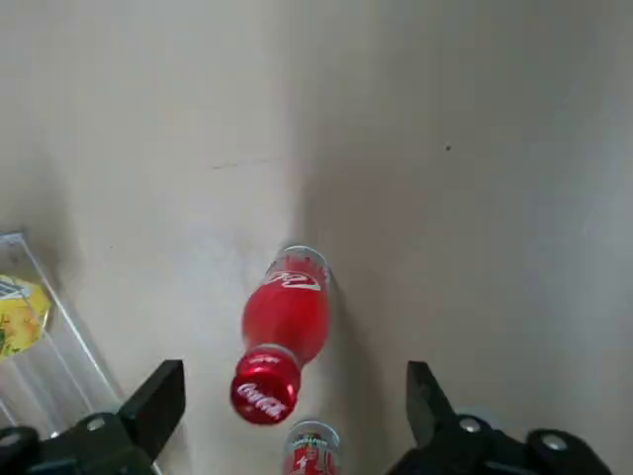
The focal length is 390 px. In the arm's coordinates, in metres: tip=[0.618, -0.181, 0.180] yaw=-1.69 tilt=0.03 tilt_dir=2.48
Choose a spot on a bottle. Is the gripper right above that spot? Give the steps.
Bottle: pixel (287, 312)
Going straight down, the gripper lands at: (299, 357)
Error right in the picture ≈ -0.010 m
Error up in the picture ≈ 0.006 m
Picture right, in the arm's axes = (cos(yaw), sin(yaw)) = (cos(-1.69), sin(-1.69)) = (-0.119, -0.993)
Picture up, in the arm's axes = (-sin(yaw), cos(yaw)) = (0.993, -0.119)
Move = error right · picture right + error up · picture up = -0.010 · (-0.119, -0.993) + 0.006 · (0.993, -0.119) = (0.007, 0.009) m
Goal = tip + move = (0.618, -0.181) + (0.007, 0.009) = (0.625, -0.172) m
Length of the move = √(0.007² + 0.009²) = 0.011 m
Lined up (within 0.02 m)? 0.011 < 0.02, so yes
